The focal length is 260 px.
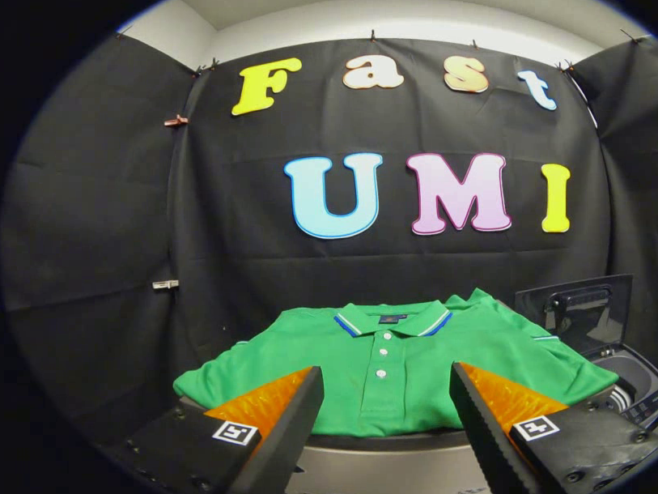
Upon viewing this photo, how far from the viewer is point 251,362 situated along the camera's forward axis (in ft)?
0.820

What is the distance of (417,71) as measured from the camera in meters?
0.774

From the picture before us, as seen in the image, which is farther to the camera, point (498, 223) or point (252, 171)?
point (252, 171)

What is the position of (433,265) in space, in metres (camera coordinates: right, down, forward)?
(0.344, 0.069, 0.830)

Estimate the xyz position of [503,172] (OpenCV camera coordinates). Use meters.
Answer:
(0.596, -0.313, 0.751)

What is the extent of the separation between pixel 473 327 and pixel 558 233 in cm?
83.3

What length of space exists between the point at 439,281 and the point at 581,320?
507 millimetres

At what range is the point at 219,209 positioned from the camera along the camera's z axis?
93.8cm

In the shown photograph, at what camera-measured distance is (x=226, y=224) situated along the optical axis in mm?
940

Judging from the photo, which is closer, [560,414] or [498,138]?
[560,414]

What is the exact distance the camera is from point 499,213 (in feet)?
2.523

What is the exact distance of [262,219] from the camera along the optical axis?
36.01 inches

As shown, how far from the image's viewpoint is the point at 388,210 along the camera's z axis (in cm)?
84.3

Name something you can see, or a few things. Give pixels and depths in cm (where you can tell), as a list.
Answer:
- washing machine [642, 393]
- small clip [164, 285]: 87.0 cm
- green polo shirt [392, 357]: 23.7 cm

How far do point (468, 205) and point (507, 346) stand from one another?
2.352 ft

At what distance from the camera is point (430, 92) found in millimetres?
774

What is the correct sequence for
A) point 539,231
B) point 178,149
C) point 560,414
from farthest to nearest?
point 178,149 > point 539,231 > point 560,414

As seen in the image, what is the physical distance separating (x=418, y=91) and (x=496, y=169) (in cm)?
44.5
